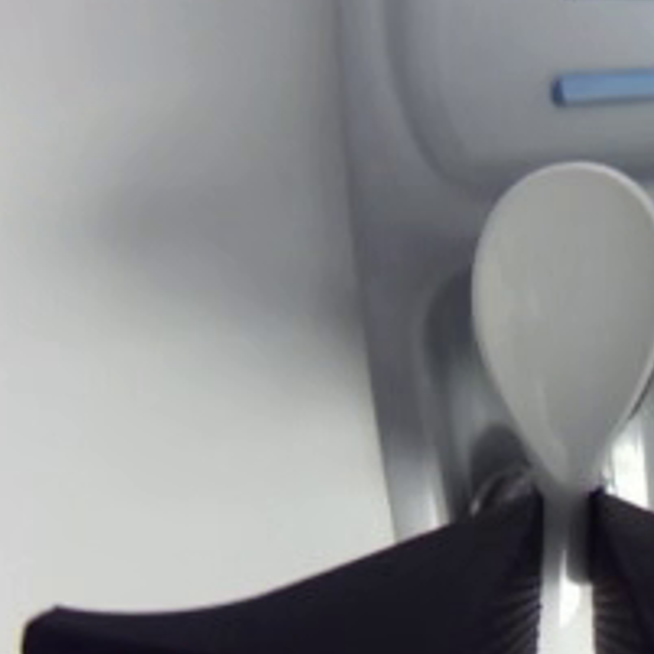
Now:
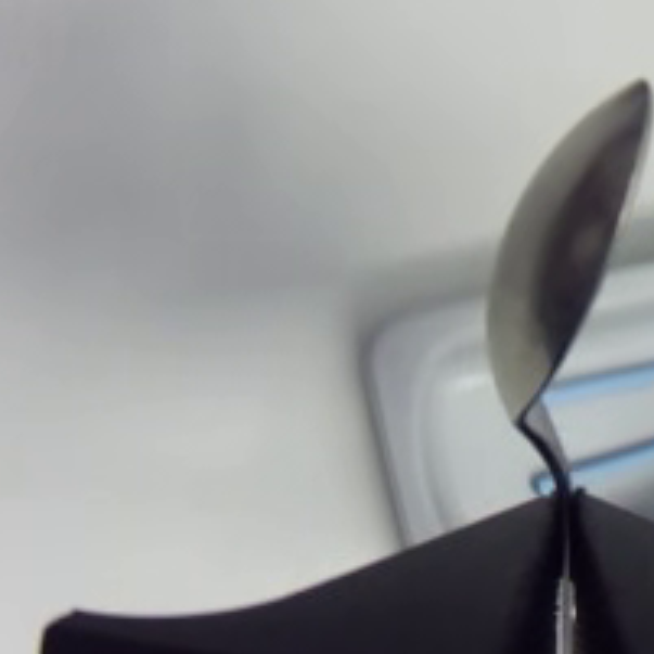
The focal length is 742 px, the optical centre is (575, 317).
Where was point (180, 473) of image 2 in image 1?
[116, 44]
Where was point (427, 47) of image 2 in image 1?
out of view
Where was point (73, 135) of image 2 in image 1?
out of view
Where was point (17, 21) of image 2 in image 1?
out of view
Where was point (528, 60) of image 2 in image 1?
out of view
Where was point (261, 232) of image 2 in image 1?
out of view
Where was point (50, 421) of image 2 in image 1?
out of view
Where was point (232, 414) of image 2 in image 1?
out of view
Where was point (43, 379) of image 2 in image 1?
out of view
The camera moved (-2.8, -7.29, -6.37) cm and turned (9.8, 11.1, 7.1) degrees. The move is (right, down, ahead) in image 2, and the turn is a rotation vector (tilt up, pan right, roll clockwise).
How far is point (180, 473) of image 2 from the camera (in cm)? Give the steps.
Match in image 1: (116, 44)
Lens distortion: too large to triangulate
Depth by eye ≈ 19.3 cm
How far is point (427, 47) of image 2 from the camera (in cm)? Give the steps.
Match in image 1: out of view, so can't triangulate
Depth by eye ≈ 23.5 cm
